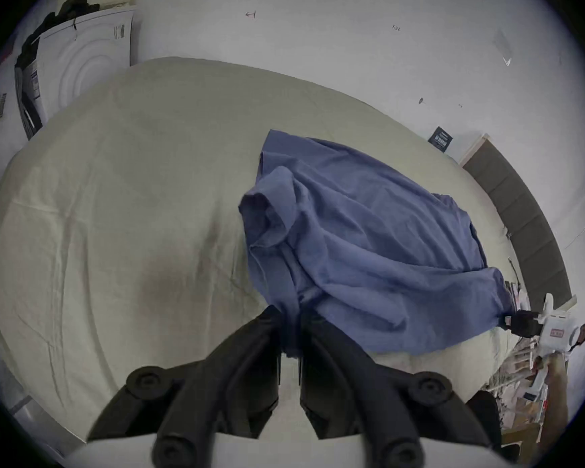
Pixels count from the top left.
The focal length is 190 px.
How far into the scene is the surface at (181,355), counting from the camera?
11.6 centimetres
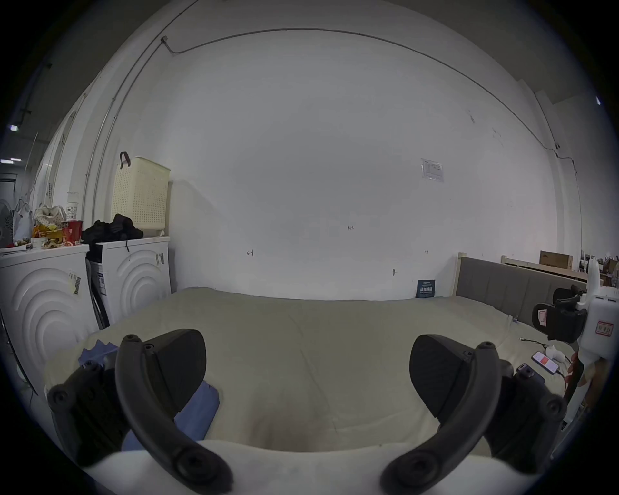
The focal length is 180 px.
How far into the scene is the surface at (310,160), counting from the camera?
112.4 centimetres
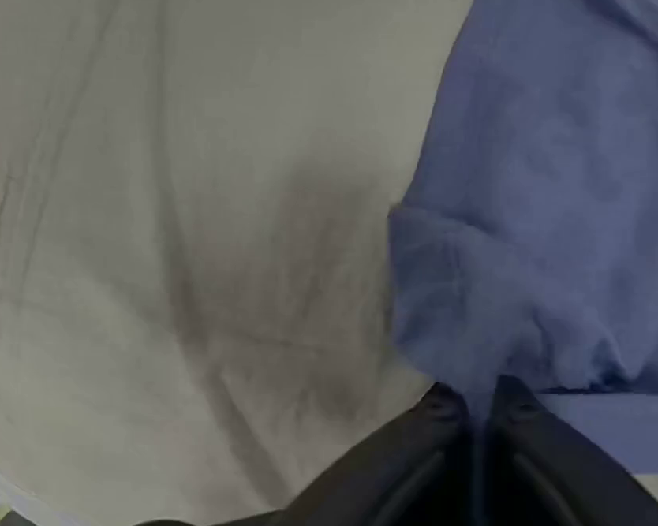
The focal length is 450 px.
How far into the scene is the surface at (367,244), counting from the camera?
17.8 centimetres
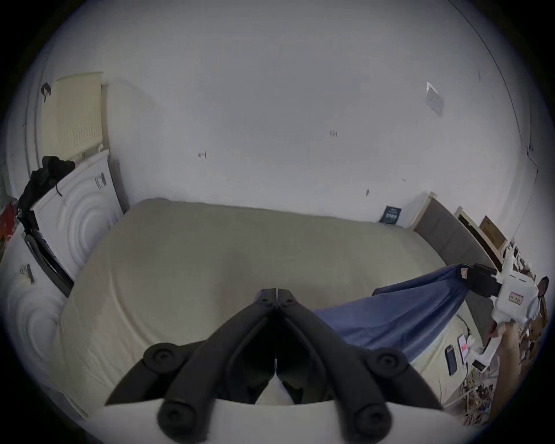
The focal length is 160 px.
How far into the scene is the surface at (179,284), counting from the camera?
45.7 centimetres
